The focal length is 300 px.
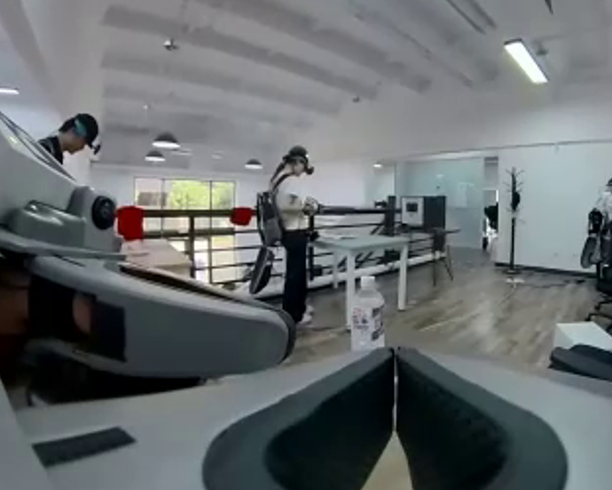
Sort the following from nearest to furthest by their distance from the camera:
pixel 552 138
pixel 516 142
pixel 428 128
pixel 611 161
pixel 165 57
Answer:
pixel 611 161 → pixel 552 138 → pixel 516 142 → pixel 165 57 → pixel 428 128

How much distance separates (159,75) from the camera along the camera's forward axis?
192.02 inches

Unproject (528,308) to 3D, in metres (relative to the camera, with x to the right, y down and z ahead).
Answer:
(2.312, 0.771, 2.561)

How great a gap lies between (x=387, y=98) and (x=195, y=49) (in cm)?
397.3

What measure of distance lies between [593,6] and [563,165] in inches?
98.91

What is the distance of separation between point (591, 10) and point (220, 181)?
22.065ft

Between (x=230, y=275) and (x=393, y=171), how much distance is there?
11.572 feet

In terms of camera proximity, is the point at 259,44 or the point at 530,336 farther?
the point at 259,44

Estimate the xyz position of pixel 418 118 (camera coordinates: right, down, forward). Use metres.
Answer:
(2.212, -2.591, 5.334)

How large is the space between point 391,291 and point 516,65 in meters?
4.038

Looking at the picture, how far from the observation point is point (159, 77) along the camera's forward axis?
4954mm

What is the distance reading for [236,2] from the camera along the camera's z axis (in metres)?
3.081

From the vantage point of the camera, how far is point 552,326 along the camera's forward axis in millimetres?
2061

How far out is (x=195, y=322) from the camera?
0.342 feet

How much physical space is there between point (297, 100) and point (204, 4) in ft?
10.134

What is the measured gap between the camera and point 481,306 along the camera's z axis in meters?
2.855

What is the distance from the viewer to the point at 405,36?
128.91 inches

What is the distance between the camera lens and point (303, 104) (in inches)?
235.14

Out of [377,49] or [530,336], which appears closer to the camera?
[530,336]

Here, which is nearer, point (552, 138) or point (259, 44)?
point (552, 138)

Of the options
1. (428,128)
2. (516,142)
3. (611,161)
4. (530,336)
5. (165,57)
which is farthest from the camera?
(428,128)

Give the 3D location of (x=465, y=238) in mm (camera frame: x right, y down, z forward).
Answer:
(2916, -73, 4904)

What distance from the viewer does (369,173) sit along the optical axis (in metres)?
5.594
